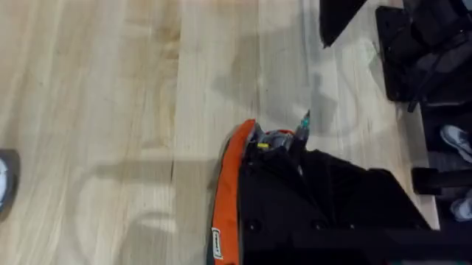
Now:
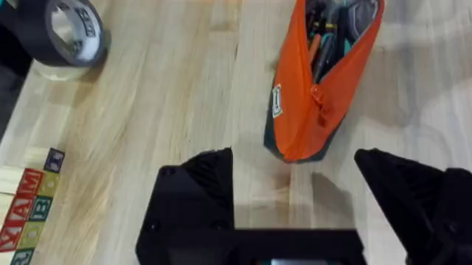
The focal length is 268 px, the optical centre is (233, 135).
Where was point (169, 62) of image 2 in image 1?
[98, 189]
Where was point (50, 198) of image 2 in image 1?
out of view
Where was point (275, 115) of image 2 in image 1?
[216, 256]
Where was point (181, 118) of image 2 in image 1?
[118, 255]
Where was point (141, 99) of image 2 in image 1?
[69, 237]
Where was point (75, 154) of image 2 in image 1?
out of view
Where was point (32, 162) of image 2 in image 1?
out of view
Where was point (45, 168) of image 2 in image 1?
out of view
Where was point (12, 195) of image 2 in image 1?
out of view
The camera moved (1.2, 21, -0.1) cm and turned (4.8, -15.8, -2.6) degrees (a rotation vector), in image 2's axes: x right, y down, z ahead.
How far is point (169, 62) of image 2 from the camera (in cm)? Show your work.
In image 1: (98, 189)
Lens distortion: small
Without the rotation = (98, 189) rotated by (-4.8, 15.8, 2.6) degrees = (177, 203)
Disparity in y = 203 - 62 = 141 px
Pixels from centre = 203 - 135 = 68 px
Depth = (focal length × move down - pixels from centre × move ahead) / disparity = (268 × 21 - 68 × (-0.1)) / 141 = (5628 - (-6.8)) / 141 = 5634.8 / 141 = 40.0 cm
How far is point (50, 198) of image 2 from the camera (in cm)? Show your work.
In image 1: out of view, so can't triangulate
Estimated depth ≈ 34.4 cm
